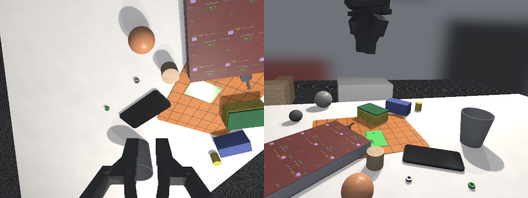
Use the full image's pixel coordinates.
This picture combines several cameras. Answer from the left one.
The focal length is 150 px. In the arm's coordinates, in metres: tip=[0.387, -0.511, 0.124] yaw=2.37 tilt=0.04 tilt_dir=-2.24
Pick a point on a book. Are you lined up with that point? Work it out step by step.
Book: pixel (234, 5)
Spot straight below the gripper: (148, 51)
Gap right in the picture ~ 0.158 m
Gap up in the picture ~ 0.081 m
Picture right, in the arm's axes = (cos(yaw), sin(yaw)) = (cos(2.37), sin(2.37)) = (-0.717, 0.697)
Picture up, in the arm's axes = (-sin(yaw), cos(yaw)) = (-0.697, -0.717)
Move = gap right * picture right + gap up * picture up = 0.158 * (-0.717, 0.697) + 0.081 * (-0.697, -0.717) = (-0.170, 0.052) m
Target = tip + move = (0.387, -0.511) + (-0.170, 0.052) = (0.217, -0.459) m
Distance to move = sqrt((-0.170)**2 + 0.052**2) = 0.178 m
Lined up (within 0.02 m)? 0.178 >= 0.02, so no
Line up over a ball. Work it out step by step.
Ball: pixel (141, 40)
Spot straight below the gripper: (148, 51)
Gap right in the picture ~ -0.014 m
Gap up in the picture ~ 0.028 m
Picture right, in the arm's axes = (cos(yaw), sin(yaw)) = (cos(2.37), sin(2.37)) = (-0.717, 0.697)
Picture up, in the arm's axes = (-sin(yaw), cos(yaw)) = (-0.697, -0.717)
Move = gap right * picture right + gap up * picture up = -0.014 * (-0.717, 0.697) + 0.028 * (-0.697, -0.717) = (-0.009, -0.030) m
Target = tip + move = (0.387, -0.511) + (-0.009, -0.030) = (0.378, -0.541) m
Distance to move = sqrt((-0.009)**2 + (-0.030)**2) = 0.031 m
Lined up before the move (within 0.02 m)? 0.031 >= 0.02, so no
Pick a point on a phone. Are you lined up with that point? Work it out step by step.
Phone: pixel (145, 109)
Spot straight below the gripper: (148, 51)
Gap right in the picture ~ -0.010 m
Gap up in the picture ~ -0.186 m
Picture right, in the arm's axes = (cos(yaw), sin(yaw)) = (cos(2.37), sin(2.37)) = (-0.717, 0.697)
Picture up, in the arm's axes = (-sin(yaw), cos(yaw)) = (-0.697, -0.717)
Move = gap right * picture right + gap up * picture up = -0.010 * (-0.717, 0.697) + (-0.186) * (-0.697, -0.717) = (0.137, 0.126) m
Target = tip + move = (0.387, -0.511) + (0.137, 0.126) = (0.524, -0.385) m
Distance to move = sqrt(0.137**2 + 0.126**2) = 0.186 m
Lined up (within 0.02 m)? 0.186 >= 0.02, so no
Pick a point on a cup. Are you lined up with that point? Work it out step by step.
Cup: pixel (144, 161)
Spot straight below the gripper: (148, 51)
Gap right in the picture ~ -0.016 m
Gap up in the picture ~ -0.319 m
Picture right, in the arm's axes = (cos(yaw), sin(yaw)) = (cos(2.37), sin(2.37)) = (-0.717, 0.697)
Picture up, in the arm's axes = (-sin(yaw), cos(yaw)) = (-0.697, -0.717)
Move = gap right * picture right + gap up * picture up = -0.016 * (-0.717, 0.697) + (-0.319) * (-0.697, -0.717) = (0.234, 0.218) m
Target = tip + move = (0.387, -0.511) + (0.234, 0.218) = (0.621, -0.293) m
Distance to move = sqrt(0.234**2 + 0.218**2) = 0.320 m
Lined up (within 0.02 m)? 0.320 >= 0.02, so no
